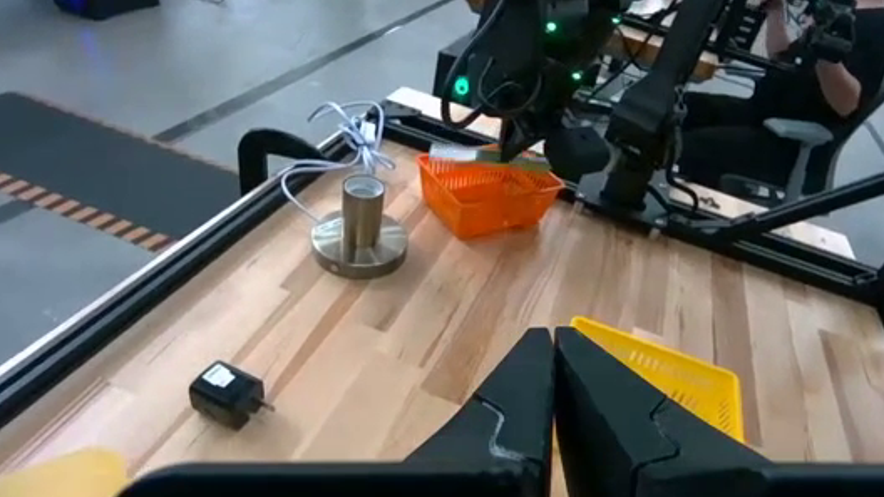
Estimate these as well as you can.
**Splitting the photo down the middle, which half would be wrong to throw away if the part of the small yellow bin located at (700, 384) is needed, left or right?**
Right

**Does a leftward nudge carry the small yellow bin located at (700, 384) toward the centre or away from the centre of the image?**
Toward the centre

